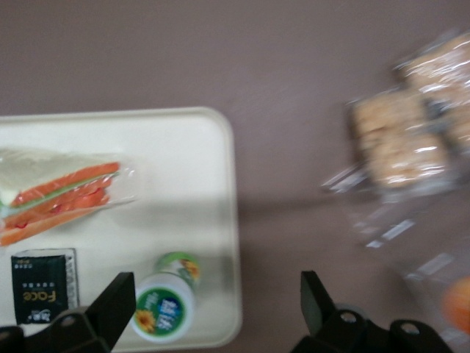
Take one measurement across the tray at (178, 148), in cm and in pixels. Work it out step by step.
Actual size ≈ 22.2 cm
Edge pixels: (38, 235), (236, 226)
Size in the image = √((236 - 38)² + (235 - 226)²) = 198 px
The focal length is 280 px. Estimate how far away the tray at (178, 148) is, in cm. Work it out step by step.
Depth = focal length · actual size / size in the image = 280 · 22.2 / 198 = 31.4 cm
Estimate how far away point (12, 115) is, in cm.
30.7
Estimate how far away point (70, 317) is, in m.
0.098
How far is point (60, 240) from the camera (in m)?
0.315
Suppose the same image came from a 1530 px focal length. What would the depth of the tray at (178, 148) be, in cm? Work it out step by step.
Depth = focal length · actual size / size in the image = 1530 · 22.2 / 198 = 171.5 cm
